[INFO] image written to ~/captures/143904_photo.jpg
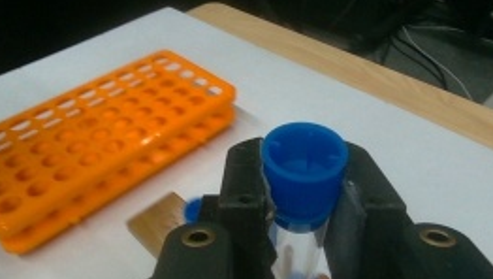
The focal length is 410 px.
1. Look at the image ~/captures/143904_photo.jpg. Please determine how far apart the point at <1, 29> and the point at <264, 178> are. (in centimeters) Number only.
126.7
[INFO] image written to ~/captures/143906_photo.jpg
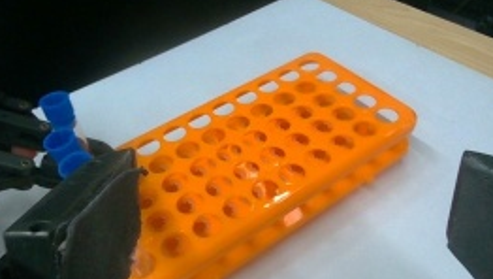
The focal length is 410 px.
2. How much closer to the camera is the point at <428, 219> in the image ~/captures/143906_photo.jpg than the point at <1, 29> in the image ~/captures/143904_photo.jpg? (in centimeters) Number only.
82.5
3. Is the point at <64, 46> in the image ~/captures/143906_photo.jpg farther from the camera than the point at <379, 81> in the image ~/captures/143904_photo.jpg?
yes
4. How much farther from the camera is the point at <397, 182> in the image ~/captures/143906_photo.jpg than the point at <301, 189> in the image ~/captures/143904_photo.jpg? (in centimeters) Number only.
24.2
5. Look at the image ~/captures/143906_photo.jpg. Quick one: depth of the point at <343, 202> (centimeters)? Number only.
31.0
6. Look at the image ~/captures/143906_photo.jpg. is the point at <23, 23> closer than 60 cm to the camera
no
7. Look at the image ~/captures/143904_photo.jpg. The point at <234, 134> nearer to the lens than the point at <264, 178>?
no
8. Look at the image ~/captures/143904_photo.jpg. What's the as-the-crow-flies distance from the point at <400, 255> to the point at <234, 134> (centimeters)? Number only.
36.3
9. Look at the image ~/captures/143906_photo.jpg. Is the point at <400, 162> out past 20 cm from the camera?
yes
